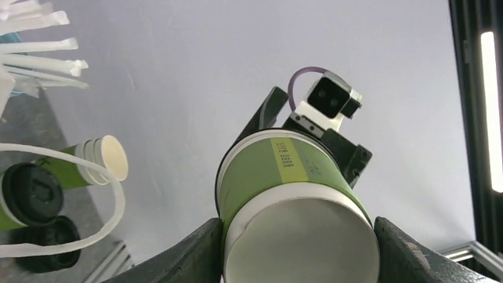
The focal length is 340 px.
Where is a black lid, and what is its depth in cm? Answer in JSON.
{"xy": [30, 186], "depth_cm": 43.3}
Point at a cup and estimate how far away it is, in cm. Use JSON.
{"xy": [12, 198], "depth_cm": 41.9}
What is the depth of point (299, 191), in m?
0.127
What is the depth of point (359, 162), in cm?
38.6
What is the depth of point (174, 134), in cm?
80.1
